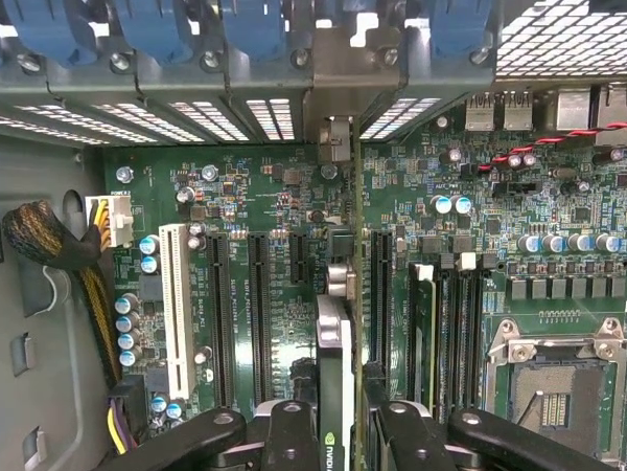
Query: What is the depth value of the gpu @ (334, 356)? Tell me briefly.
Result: Its depth is about 13.2 cm.
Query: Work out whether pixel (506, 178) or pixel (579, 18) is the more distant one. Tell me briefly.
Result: Pixel (506, 178) is the farther one.
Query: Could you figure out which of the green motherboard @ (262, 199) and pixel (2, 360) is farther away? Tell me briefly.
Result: The green motherboard @ (262, 199) sits farther back.
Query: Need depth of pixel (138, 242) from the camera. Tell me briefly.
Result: Roughly 20.6 cm.
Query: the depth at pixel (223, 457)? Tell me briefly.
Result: It's roughly 8.7 cm from the lens.
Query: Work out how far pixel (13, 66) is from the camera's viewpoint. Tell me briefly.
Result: The depth is 9.2 cm.
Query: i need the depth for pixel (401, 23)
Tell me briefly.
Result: I'd estimate 9.3 cm.
